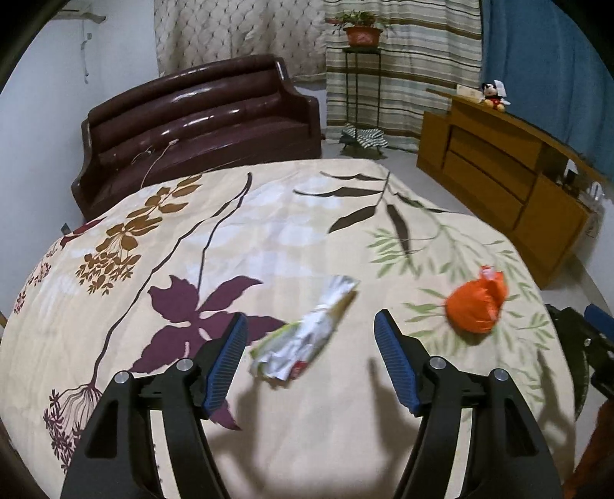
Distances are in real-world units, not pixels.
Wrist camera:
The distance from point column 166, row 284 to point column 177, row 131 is 184.3cm.
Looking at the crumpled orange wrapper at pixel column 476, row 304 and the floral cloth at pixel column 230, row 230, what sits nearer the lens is the crumpled orange wrapper.
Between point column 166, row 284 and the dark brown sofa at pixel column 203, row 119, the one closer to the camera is point column 166, row 284.
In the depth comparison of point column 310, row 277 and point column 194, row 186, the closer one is point column 310, row 277.
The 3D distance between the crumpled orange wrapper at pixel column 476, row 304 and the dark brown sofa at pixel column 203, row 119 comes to 202.5cm.
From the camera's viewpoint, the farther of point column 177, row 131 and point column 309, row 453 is point column 177, row 131.
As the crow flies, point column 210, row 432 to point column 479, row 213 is 158.8cm.
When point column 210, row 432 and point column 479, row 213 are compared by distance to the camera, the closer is point column 210, row 432.
